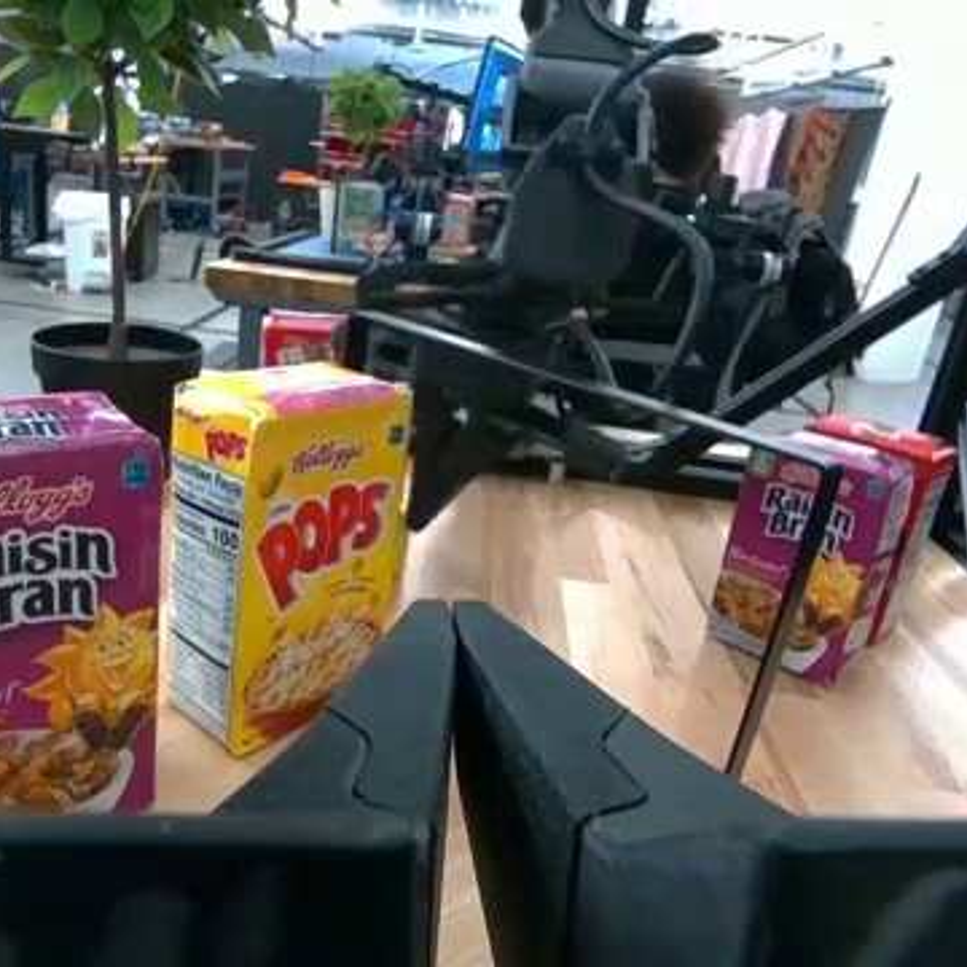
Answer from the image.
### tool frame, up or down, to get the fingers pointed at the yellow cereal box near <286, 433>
down

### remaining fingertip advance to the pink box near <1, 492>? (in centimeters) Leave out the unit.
10.5

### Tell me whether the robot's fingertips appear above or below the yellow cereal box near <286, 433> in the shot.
below

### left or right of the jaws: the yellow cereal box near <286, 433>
left

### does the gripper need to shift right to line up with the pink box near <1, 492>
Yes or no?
no

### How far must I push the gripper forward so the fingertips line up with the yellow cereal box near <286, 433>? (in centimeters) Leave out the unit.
16.8

